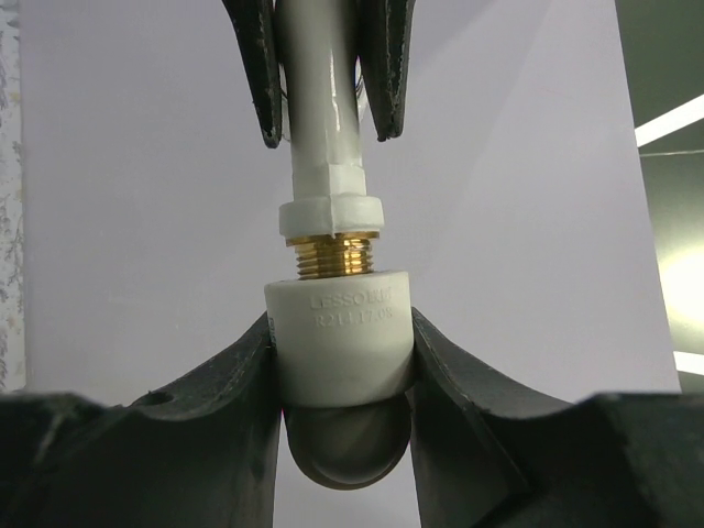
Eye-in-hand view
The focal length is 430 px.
<question>Which one is closer to the lens, the point at (641, 248) or the point at (314, 165), in this image? Format: JSON</question>
<answer>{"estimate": "point at (314, 165)"}</answer>
<question>Which one is closer to the lens, the point at (28, 96) or the point at (360, 26), in this image? Format: JSON</question>
<answer>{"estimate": "point at (360, 26)"}</answer>
<question>Which one is closer to the lens, the point at (487, 129) or the point at (641, 424), in this image? Format: JSON</question>
<answer>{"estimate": "point at (641, 424)"}</answer>
<question>So how far away from us is the point at (230, 36) in this picture, in cm? Format: JSON</question>
<answer>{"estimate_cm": 64.7}</answer>
<question>Measure the straight-line distance from the point at (641, 424) to the point at (360, 26). Answer in cm. Format: JSON</question>
<answer>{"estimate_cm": 10.8}</answer>
